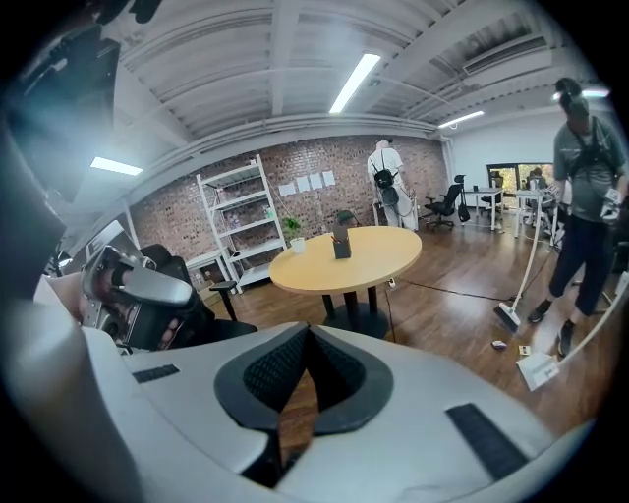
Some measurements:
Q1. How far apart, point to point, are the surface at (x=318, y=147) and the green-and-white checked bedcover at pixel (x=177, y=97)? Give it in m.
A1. I'd need a view that shows the green-and-white checked bedcover, and this one doesn't.

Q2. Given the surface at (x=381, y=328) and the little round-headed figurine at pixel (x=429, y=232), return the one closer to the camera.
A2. I can't spot any little round-headed figurine.

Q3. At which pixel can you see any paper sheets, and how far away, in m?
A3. (x=305, y=184), 2.6 m

